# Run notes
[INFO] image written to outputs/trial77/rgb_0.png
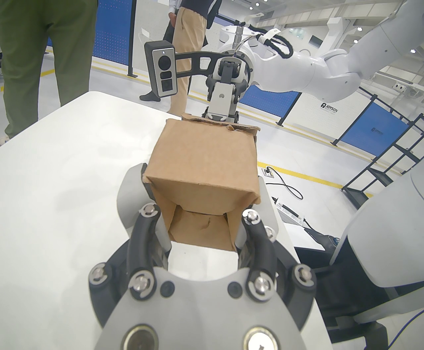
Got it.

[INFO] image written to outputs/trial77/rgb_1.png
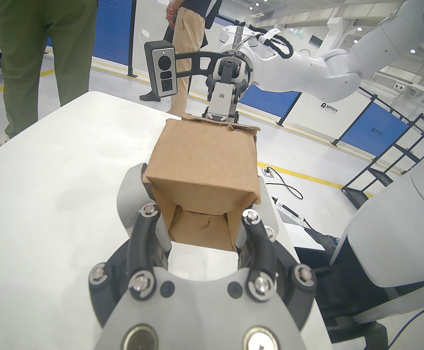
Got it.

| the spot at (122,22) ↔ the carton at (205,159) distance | 323 centimetres |
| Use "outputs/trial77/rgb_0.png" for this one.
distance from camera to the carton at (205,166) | 11 centimetres |
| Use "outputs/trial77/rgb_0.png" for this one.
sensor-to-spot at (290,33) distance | 399 centimetres |
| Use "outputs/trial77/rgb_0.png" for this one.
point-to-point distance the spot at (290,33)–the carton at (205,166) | 599 centimetres |
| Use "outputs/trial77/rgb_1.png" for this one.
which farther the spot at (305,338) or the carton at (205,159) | the spot at (305,338) |
